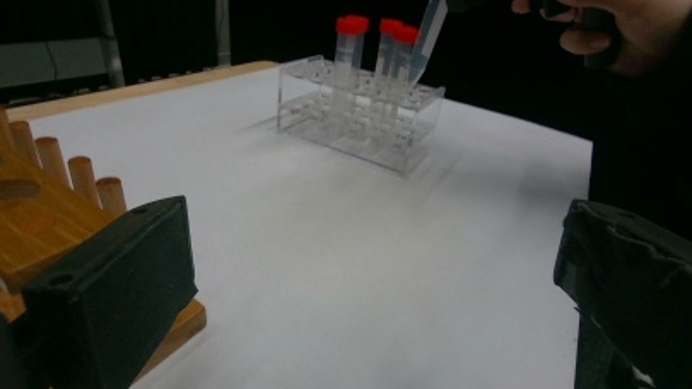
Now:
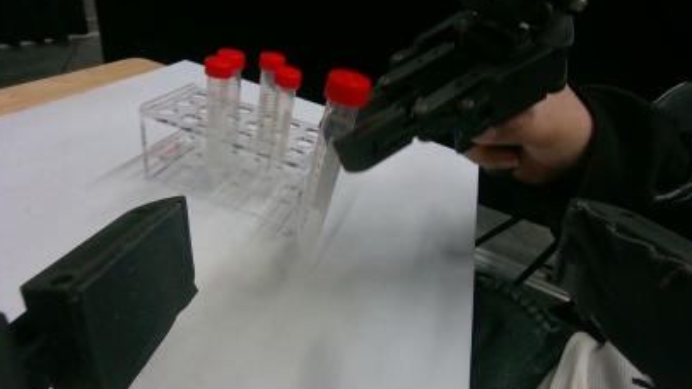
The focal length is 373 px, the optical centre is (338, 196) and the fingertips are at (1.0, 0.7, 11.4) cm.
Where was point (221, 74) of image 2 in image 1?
[349, 30]
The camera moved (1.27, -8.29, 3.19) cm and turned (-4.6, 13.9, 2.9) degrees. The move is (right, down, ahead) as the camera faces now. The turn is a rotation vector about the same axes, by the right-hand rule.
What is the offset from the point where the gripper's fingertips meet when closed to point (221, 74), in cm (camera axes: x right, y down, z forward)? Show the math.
Match in image 1: (349, 30)
Lens distortion: small
With the camera's turn undone = (349, 30) rotated by (4.6, -13.9, -2.9) degrees = (246, -10)
Shift in y = -10 - 74 = -84 px
Pixels from centre = -10 - 196 = -206 px
Depth = (focal length * move down - pixels from centre * move ahead) / shift = (373 * (-8.29) - (-206) * 3.19) / (-84) = (-3092.17 - (-657.14)) / (-84) = -2435.03 / (-84) = 29.0 cm
Right of the camera ~ -9.1 cm
Down from the camera ~ -9.6 cm
Offset = (right, down, depth) - fingertips = (-9.1, -9.6, 29.0) - (1.0, 0.7, 11.4) = (-10.1, -10.3, 17.6) cm
Would the fingertips close on that exact spot? no
